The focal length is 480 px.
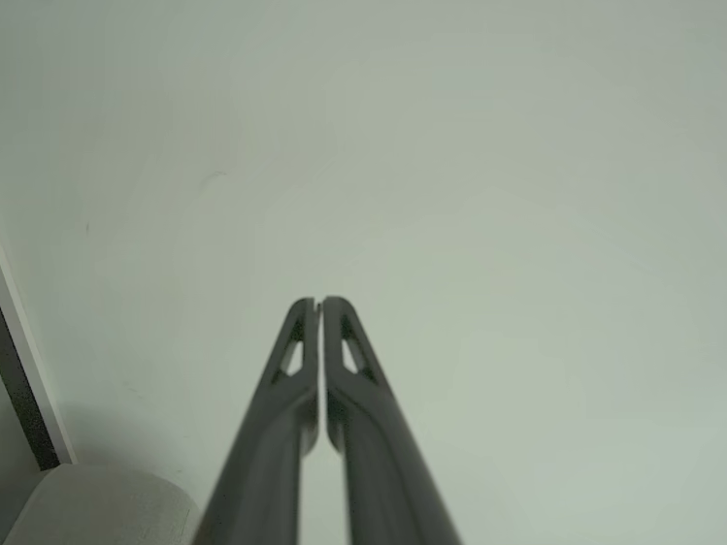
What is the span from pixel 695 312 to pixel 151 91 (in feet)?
2.611

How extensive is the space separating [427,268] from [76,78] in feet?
1.648

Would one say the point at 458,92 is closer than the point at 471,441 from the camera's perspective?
Yes

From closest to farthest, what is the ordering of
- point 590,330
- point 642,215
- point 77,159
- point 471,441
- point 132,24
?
point 132,24 → point 77,159 → point 642,215 → point 590,330 → point 471,441

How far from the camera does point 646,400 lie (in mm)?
809

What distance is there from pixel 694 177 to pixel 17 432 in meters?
1.083

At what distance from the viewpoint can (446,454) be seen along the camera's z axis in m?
0.859

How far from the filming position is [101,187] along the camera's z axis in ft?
1.900

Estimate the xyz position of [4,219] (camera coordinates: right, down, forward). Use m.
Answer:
(-0.485, -0.072, 0.588)

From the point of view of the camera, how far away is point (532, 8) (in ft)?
1.743

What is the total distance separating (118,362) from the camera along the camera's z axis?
0.714m

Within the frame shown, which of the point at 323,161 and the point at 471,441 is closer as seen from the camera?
the point at 323,161

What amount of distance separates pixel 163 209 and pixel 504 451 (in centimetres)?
69.2

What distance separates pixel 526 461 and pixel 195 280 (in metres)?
0.652

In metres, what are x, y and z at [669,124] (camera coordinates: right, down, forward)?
(0.362, -0.177, 0.601)

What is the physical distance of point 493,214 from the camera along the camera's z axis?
2.119 feet

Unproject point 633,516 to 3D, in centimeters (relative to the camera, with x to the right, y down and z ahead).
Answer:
(51.1, 46.5, 94.8)

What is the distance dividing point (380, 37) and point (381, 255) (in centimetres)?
27.1

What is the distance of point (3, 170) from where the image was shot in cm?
55.6

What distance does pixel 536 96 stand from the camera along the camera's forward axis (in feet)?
1.893

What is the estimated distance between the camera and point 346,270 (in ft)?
2.196

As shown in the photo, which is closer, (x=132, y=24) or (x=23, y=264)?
(x=132, y=24)

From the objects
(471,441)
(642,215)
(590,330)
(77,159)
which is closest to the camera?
(77,159)
